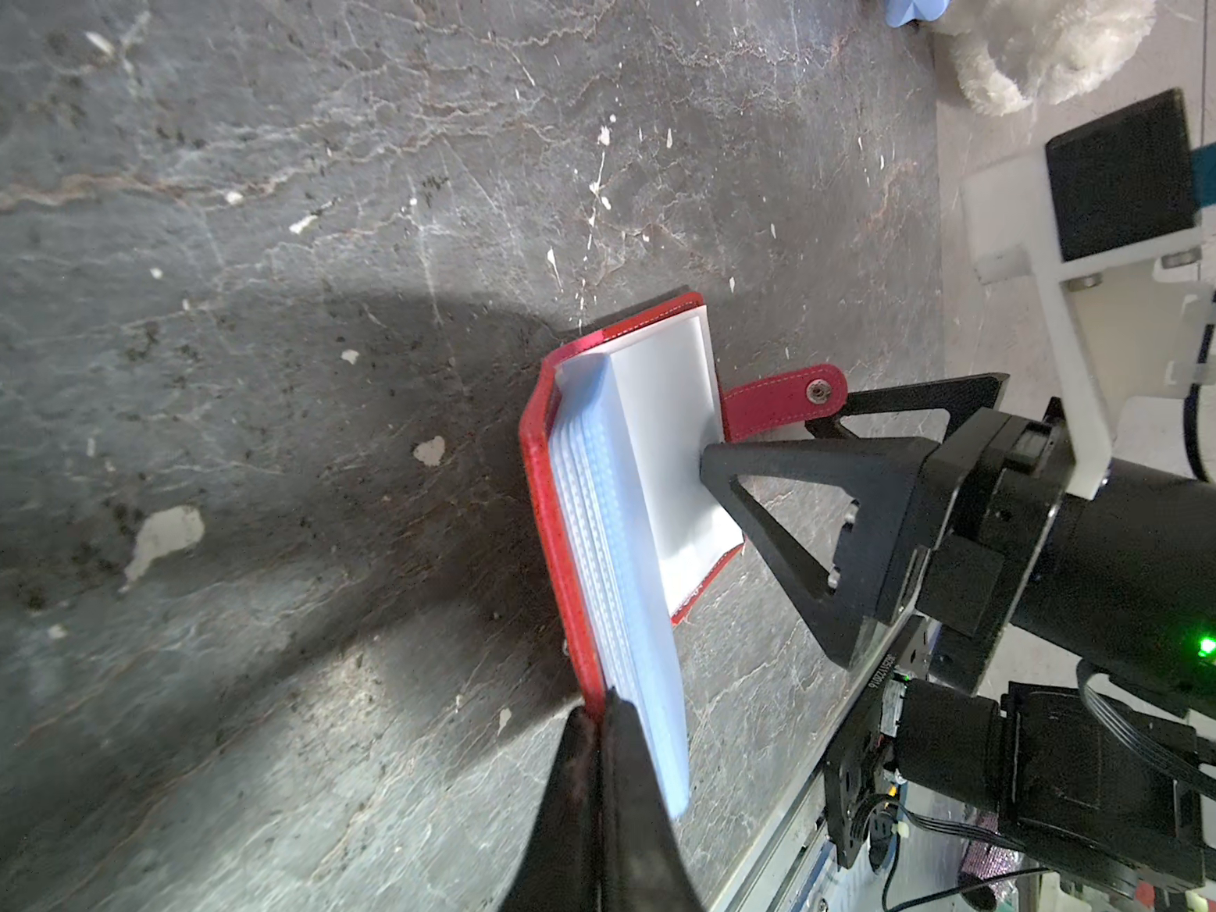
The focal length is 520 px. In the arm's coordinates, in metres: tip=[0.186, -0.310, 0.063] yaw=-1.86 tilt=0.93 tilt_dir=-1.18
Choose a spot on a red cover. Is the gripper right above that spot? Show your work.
Red cover: pixel (763, 404)
Spot straight below the gripper: (448, 674)
Offset right in the image: about 0.136 m
Offset up in the image: about 0.074 m
Image right, in the arm's axes = (cos(yaw), sin(yaw)) = (cos(-1.86), sin(-1.86)) = (-0.285, -0.958)
Image up, in the arm's axes = (-sin(yaw), cos(yaw)) = (0.958, -0.285)
Move = offset right * image right + offset up * image up = 0.136 * (-0.285, -0.958) + 0.074 * (0.958, -0.285) = (0.032, -0.151) m
Target = tip + move = (0.186, -0.310) + (0.032, -0.151) = (0.218, -0.461) m
Distance to move = sqrt(0.032^2 + (-0.151)^2) = 0.154 m
Lined up (within 0.02 m)? 0.154 >= 0.02, so no
